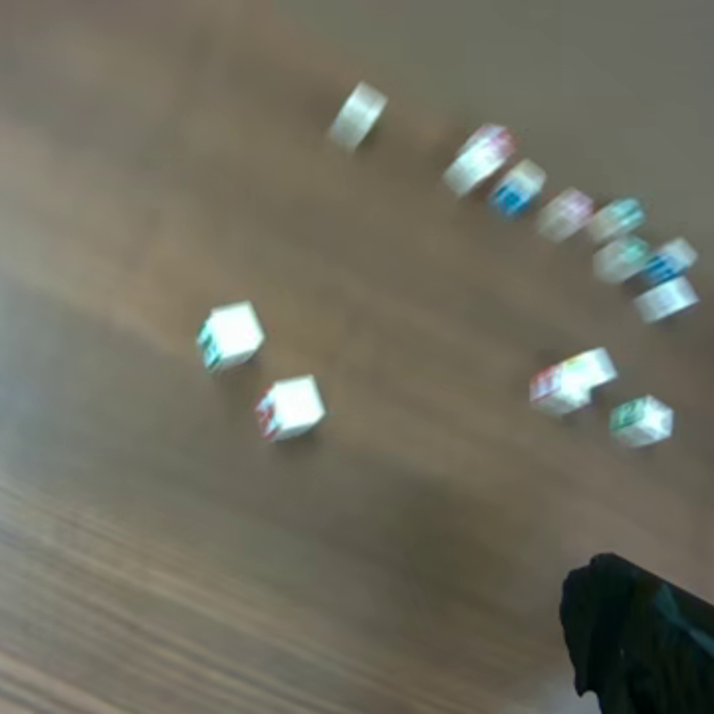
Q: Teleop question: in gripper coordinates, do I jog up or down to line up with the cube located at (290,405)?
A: Go down.
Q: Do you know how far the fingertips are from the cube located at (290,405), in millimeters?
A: It's 326 millimeters.
